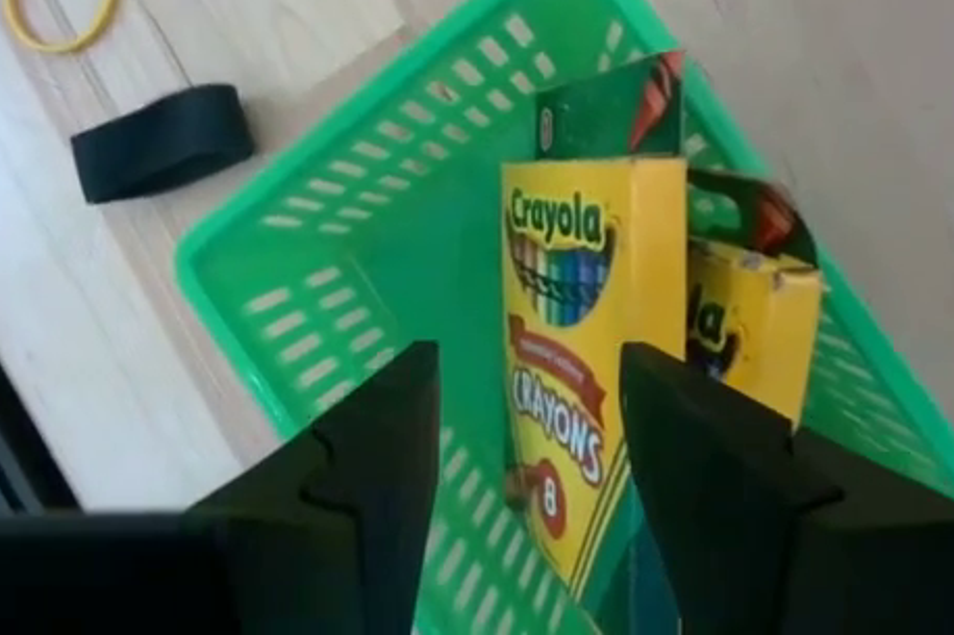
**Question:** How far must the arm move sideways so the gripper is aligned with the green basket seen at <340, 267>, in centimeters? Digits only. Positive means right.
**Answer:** -4.8

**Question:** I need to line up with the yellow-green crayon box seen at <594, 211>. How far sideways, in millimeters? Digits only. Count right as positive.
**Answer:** +12

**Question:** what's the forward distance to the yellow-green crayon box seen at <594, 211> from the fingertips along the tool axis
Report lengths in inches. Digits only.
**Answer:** 1.1

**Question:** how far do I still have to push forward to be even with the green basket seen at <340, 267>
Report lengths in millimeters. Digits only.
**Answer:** 83

